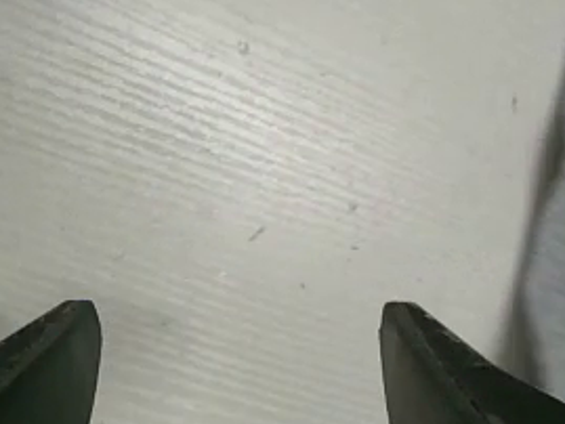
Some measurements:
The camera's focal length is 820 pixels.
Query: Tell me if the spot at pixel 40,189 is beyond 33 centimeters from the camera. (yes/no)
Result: No.
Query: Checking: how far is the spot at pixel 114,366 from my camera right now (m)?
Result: 0.187 meters.
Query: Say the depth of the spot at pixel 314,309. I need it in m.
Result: 0.213 meters.
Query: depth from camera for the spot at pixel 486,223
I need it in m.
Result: 0.241 meters.
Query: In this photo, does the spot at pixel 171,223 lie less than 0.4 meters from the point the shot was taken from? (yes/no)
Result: Yes.
